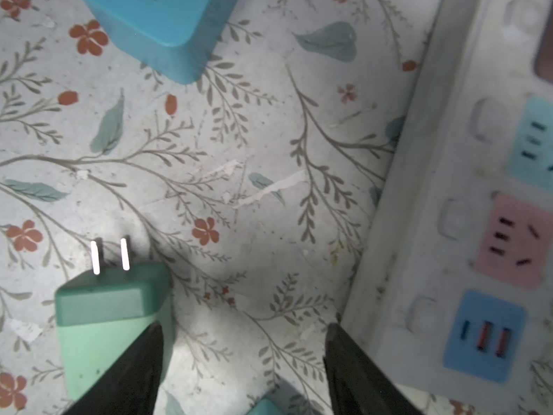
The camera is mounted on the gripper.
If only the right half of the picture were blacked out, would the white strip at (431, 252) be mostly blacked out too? yes
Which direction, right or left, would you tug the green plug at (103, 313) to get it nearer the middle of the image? right
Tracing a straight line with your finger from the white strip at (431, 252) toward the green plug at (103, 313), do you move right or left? left
